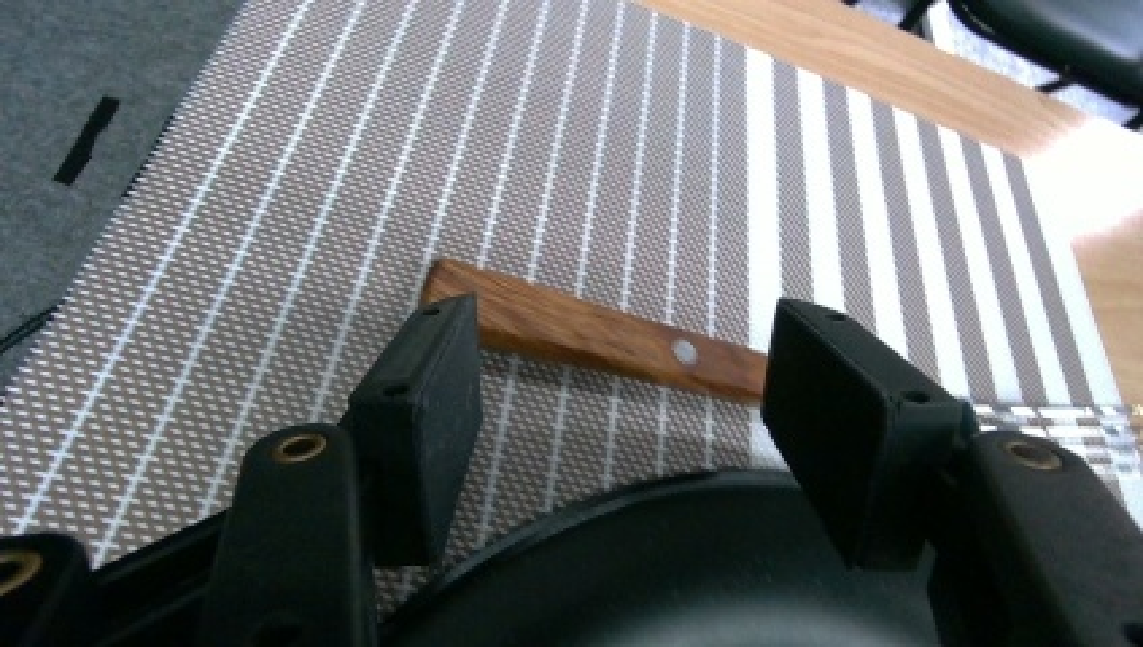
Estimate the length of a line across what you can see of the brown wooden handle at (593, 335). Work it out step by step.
True size ≈ 1.4 cm
Edge pixels: (584, 366), (602, 309)
Size in pixels = √((602 − 584)² + (366 − 309)²) = 60 px
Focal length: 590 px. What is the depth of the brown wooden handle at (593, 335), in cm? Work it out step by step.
Depth = focal length × true size / size in pixels = 590 × 1.4 / 60 = 13.8 cm
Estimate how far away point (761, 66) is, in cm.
21.8
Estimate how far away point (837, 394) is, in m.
0.082
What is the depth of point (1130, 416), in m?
0.202
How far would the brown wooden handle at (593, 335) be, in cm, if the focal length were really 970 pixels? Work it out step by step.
Depth = focal length × true size / size in pixels = 970 × 1.4 / 60 = 22.6 cm
